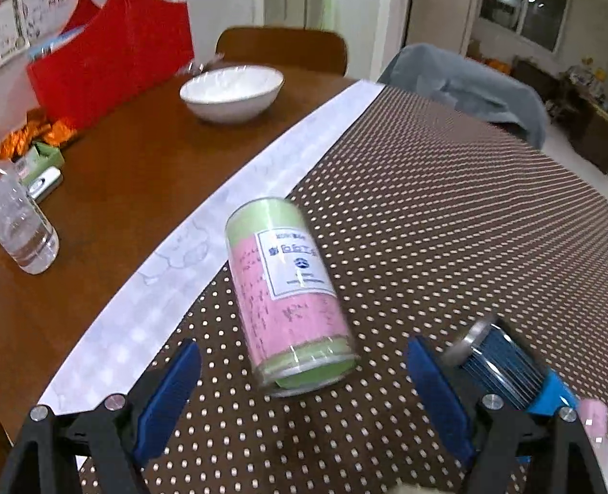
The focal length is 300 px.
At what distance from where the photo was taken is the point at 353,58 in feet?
6.10

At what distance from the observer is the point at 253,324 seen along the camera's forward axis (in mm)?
171

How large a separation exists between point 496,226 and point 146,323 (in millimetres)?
393

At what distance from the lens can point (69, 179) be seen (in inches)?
13.95

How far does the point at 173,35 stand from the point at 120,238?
0.60m

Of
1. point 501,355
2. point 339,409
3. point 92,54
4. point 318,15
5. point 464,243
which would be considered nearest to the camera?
point 501,355

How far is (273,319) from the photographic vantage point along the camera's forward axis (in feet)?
0.54

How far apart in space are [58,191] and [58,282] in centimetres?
19.3

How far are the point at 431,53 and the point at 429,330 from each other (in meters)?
0.79

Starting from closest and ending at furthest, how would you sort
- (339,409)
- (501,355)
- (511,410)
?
1. (511,410)
2. (501,355)
3. (339,409)

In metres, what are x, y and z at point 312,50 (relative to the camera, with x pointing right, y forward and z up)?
(0.024, 0.695, 0.546)

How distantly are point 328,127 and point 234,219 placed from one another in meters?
0.27

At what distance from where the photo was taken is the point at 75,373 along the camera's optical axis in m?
0.18

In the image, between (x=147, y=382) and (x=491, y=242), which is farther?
(x=491, y=242)

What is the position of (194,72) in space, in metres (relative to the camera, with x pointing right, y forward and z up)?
(-0.273, 0.618, 0.443)

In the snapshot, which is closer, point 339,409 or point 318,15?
point 339,409

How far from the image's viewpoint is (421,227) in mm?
302

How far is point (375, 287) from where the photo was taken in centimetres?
25.3

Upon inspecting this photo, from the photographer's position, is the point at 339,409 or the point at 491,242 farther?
the point at 491,242

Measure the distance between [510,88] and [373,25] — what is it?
4.958 feet

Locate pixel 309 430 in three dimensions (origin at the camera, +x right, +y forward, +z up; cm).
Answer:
(0.4, 17.7, -12.6)

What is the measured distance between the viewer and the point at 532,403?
0.422ft

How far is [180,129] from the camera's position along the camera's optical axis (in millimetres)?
424
